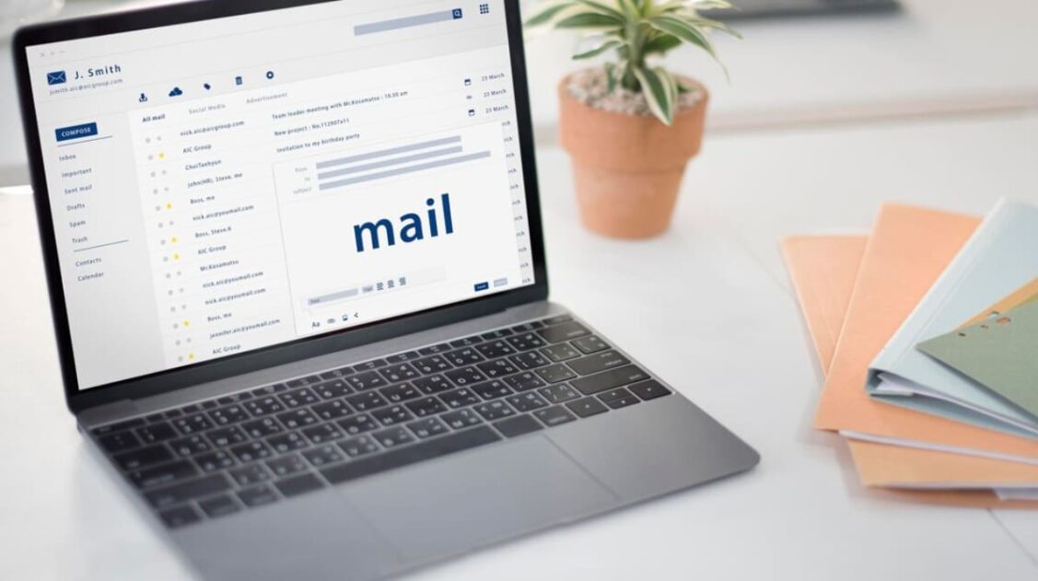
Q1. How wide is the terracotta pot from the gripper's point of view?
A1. About 87mm

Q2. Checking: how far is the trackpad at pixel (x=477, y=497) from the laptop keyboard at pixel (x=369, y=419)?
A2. About 77mm

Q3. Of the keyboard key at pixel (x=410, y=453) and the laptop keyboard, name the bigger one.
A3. The laptop keyboard

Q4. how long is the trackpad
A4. About 116mm

